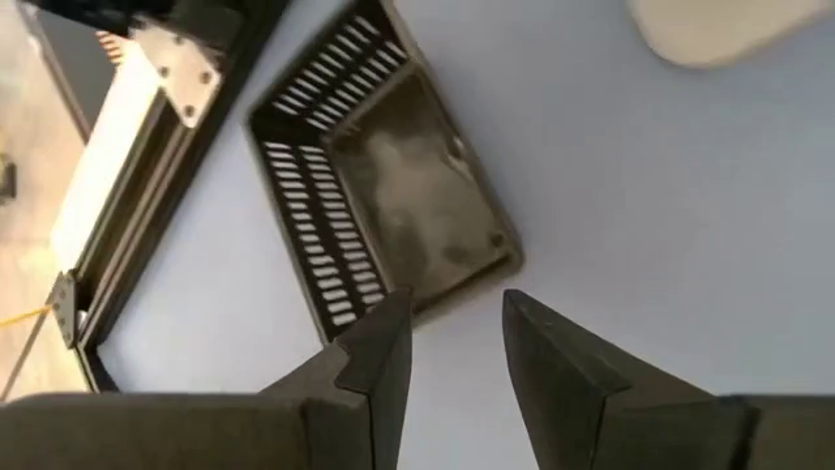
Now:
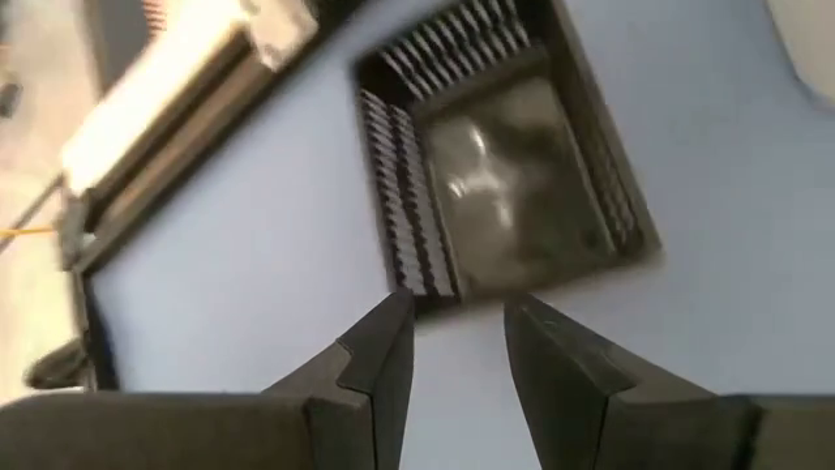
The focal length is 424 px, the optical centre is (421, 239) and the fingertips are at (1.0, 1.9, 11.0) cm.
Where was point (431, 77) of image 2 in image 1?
[327, 109]
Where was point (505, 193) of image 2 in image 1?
[415, 205]
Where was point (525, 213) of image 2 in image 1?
[437, 221]
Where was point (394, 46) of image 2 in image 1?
[281, 94]
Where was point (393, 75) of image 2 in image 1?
[289, 118]
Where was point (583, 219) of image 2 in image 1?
[483, 221]
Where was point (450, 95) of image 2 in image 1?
[352, 119]
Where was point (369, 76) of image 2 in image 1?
[267, 126]
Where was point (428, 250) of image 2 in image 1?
[355, 276]
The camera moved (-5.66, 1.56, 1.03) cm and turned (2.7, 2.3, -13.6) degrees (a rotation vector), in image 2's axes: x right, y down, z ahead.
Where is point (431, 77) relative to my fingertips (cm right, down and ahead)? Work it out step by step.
In image 1: (327, 109)
Lens distortion: small
With the camera's turn undone = (327, 109) rotated by (-2.7, -2.3, 13.6) degrees = (341, 109)
Shift in x = 341 - 431 = -90 px
Pixels from centre = 341 - 421 = -80 px
Depth = (focal length * move right - pixels from centre * move ahead) / shift = (424 * (-5.66) - (-80) * 1.03) / (-90) = (-2399.84 - (-82.4)) / (-90) = -2317.44 / (-90) = 25.7 cm
Right of the camera = (x - centre x) * depth / focal length = (431 - 421) * 25.7 / 424 = 0.6 cm
Down from the camera = (y - centre y) * depth / focal length = (77 - 239) * 25.7 / 424 = -9.8 cm
Offset = (right, down, depth) - fingertips = (0.6, -9.8, 25.7) - (1.0, 1.9, 11.0) = (-0.4, -11.7, 14.7) cm
Would the fingertips close on that exact spot? no
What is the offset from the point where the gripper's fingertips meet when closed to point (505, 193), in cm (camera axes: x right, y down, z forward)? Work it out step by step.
In image 1: (415, 205)
Lens distortion: small
With the camera's turn undone = (415, 205) rotated by (-2.7, -2.3, 13.6) degrees = (404, 222)
Shift in x = 404 - 505 = -101 px
Pixels from centre = 404 - 421 = -17 px
Depth = (focal length * move right - pixels from centre * move ahead) / shift = (424 * (-5.66) - (-17) * 1.03) / (-101) = (-2399.84 - (-17.51)) / (-101) = -2382.33 / (-101) = 23.6 cm
Right of the camera = (x - centre x) * depth / focal length = (505 - 421) * 23.6 / 424 = 4.7 cm
Down from the camera = (y - centre y) * depth / focal length = (193 - 239) * 23.6 / 424 = -2.6 cm
Offset = (right, down, depth) - fingertips = (4.7, -2.6, 23.6) - (1.0, 1.9, 11.0) = (3.7, -4.5, 12.6) cm
Would the fingertips close on that exact spot? no
